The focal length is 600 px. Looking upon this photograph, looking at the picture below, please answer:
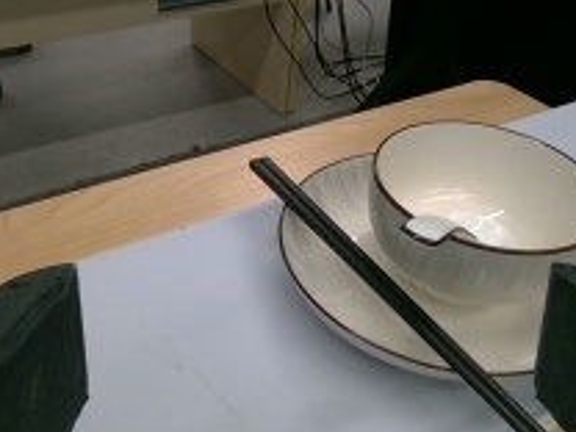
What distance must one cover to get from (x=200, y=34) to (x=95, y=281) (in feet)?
5.800

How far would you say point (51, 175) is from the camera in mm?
1403

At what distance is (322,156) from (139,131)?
1197 mm

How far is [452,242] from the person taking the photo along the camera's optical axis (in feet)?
0.868

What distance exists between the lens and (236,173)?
1.496 ft

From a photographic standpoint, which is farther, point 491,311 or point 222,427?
point 491,311

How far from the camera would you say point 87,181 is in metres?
1.402

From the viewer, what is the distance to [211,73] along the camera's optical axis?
1905 mm

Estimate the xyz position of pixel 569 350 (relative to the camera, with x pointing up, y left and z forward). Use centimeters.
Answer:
(-2.0, -4.1, 8.8)

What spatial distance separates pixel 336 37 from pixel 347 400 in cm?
175.9

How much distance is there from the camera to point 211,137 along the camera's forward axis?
5.234 ft

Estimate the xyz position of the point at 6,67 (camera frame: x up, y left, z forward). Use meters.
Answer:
(0.458, 0.869, 1.830)

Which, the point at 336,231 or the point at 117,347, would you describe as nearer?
the point at 117,347

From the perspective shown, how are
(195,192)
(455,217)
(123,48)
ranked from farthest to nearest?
(123,48), (195,192), (455,217)

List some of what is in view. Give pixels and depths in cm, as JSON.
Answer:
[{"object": "bowl", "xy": [494, 214], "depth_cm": 34.7}]

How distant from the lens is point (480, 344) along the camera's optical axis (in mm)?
303

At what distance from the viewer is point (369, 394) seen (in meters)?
0.282

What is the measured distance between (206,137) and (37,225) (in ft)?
4.014
